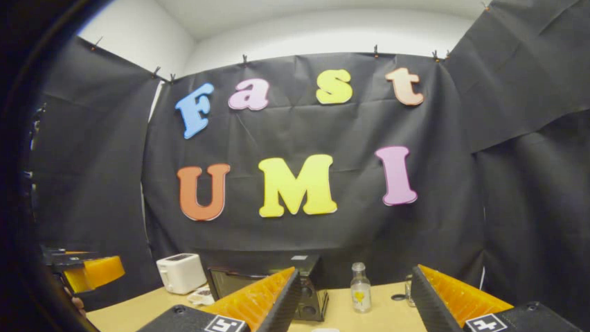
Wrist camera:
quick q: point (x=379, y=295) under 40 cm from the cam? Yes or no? No
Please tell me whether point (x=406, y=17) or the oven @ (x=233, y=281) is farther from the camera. Point (x=406, y=17)
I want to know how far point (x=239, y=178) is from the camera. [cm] About 108.8 cm
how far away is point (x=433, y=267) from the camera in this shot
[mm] About 776 mm
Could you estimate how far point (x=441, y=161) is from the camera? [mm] About 898 mm
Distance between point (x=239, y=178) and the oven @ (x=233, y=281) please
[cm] About 59.6 cm
